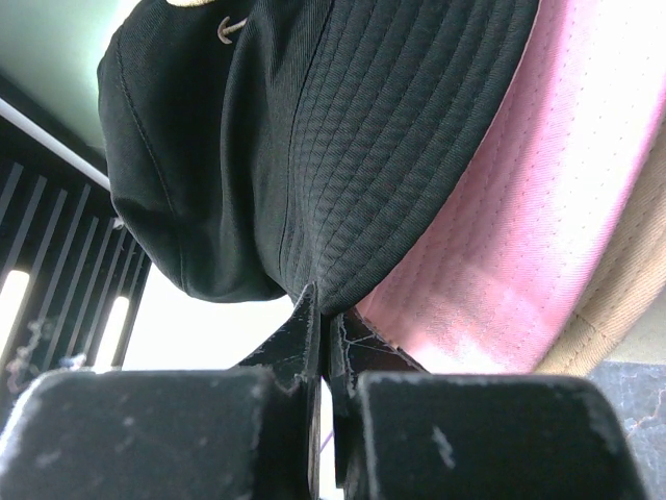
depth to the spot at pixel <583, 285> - 0.117 m.
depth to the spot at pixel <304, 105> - 0.144 m.
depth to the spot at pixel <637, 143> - 0.101 m.
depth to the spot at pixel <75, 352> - 2.142 m.
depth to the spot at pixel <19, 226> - 1.807 m.
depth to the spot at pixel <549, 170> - 0.116 m.
